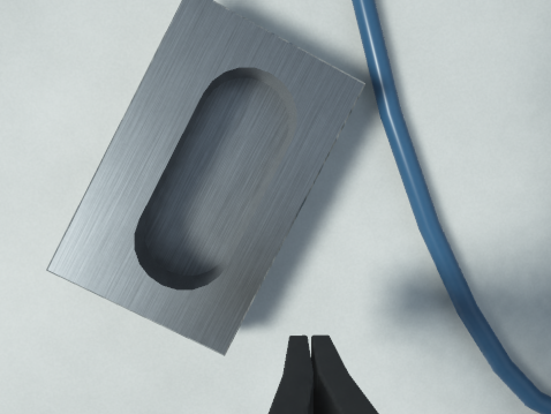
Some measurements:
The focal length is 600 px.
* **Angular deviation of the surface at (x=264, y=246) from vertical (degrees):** 90°
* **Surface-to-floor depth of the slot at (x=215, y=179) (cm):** 2.0 centimeters
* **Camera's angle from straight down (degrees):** 7°
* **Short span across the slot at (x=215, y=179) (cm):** 2.6 centimeters
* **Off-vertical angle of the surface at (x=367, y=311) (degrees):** 90°
